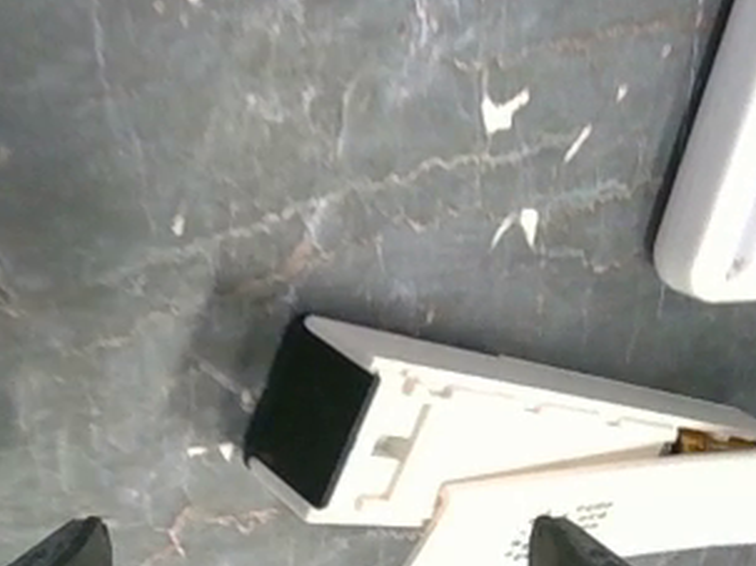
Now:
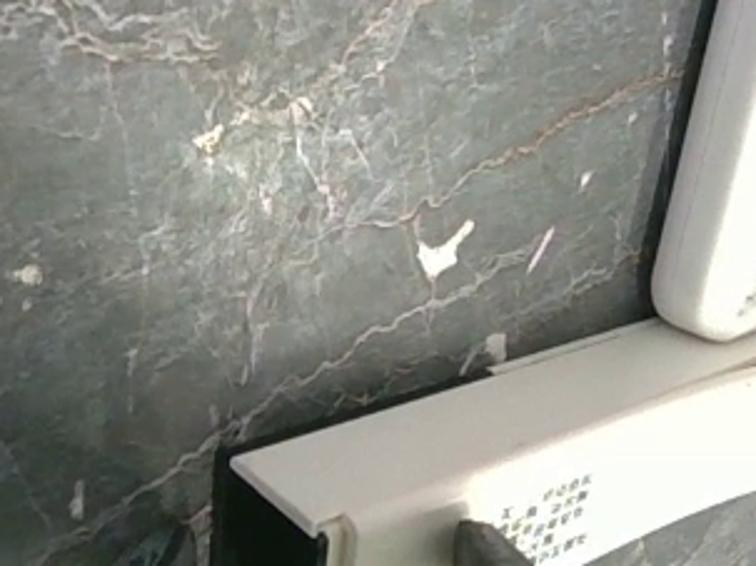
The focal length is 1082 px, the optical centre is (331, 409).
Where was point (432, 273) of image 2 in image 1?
[490, 128]
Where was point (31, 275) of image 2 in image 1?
out of view
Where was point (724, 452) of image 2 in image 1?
moved
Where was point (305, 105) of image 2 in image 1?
out of view
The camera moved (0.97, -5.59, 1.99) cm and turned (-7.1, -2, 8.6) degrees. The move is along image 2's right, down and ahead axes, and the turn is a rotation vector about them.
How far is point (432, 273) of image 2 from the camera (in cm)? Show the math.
In image 1: (490, 128)
Lens distortion: small
Corrected for the turn = (490, 128) rotated by (7.1, 2, -8.6) degrees = (480, -47)
Parallax in y = -47 − 273 = -320 px
Pixels from centre = -47 − 409 = -456 px
Depth = (focal length × move down − pixels from centre × move ahead) / parallax = (1082 × (-5.59) − (-456) × 1.99) / (-320) = (-6048.38 − (-907.44)) / (-320) = -5140.94 / (-320) = 16.1 cm
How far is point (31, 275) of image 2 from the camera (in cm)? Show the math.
In image 1: out of view, so can't triangulate
Depth by eye ≈ 11.9 cm
